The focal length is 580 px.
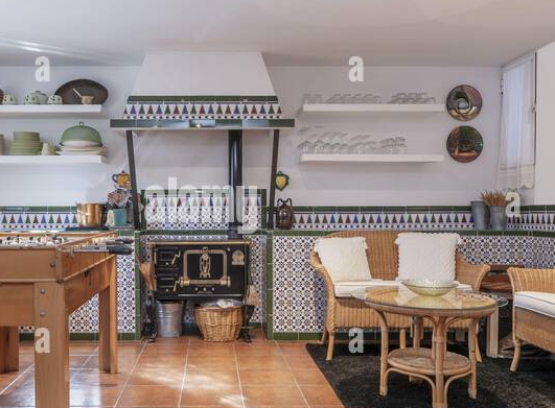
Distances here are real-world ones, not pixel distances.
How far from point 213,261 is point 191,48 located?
79.7 inches

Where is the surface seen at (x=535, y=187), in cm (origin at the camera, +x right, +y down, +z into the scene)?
(246, -13, 611)

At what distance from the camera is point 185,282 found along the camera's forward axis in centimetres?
538

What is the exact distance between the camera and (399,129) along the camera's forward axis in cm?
653

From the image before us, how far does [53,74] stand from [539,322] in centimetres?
505

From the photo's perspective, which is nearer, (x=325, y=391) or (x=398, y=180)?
(x=325, y=391)

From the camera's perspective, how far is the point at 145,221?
6020 millimetres

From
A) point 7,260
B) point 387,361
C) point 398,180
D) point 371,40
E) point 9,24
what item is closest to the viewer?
point 7,260

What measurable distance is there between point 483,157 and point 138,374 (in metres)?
4.37

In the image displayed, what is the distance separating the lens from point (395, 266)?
5750 millimetres

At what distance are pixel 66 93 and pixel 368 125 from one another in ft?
10.5

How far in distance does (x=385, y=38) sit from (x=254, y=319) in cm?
288

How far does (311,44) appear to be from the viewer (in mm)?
5528

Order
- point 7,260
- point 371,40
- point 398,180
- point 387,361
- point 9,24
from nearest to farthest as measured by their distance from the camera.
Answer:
1. point 7,260
2. point 387,361
3. point 9,24
4. point 371,40
5. point 398,180

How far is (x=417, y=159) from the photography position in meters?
6.12

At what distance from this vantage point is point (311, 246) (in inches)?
222

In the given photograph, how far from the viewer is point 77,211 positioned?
581 centimetres

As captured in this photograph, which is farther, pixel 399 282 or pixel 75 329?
pixel 75 329

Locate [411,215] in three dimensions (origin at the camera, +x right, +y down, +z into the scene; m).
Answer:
(1.37, 0.15, 6.45)

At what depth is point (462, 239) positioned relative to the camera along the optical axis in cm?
601

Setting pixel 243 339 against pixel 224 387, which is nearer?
pixel 224 387

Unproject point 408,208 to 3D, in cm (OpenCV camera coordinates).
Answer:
(134, 8, 646)

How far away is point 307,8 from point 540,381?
10.4ft
